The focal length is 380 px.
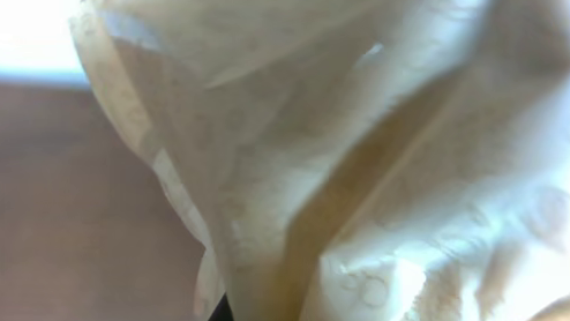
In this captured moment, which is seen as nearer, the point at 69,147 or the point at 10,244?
the point at 10,244

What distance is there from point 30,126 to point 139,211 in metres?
0.190

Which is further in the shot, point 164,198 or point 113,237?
point 164,198

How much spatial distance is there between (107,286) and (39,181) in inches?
6.37

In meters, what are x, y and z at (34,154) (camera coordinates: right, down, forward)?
(-0.328, -0.009, 0.463)

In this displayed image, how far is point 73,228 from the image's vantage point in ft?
1.442

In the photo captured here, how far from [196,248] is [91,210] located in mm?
141

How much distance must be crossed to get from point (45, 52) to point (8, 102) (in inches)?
3.33

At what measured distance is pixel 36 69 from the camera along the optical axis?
0.515 meters

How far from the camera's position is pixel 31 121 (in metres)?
0.481

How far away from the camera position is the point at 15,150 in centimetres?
45.9

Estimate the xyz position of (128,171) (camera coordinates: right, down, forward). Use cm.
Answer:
(-21.1, 1.5, 49.0)

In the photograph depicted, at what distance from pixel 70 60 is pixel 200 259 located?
337 mm

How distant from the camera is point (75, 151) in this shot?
48.1 cm

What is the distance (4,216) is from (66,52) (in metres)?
0.234

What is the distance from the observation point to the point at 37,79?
510 mm

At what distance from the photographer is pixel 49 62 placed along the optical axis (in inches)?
20.37

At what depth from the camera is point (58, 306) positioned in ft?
1.310

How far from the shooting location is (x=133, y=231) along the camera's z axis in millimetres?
459

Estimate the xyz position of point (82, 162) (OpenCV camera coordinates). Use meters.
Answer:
(-0.269, 0.002, 0.477)
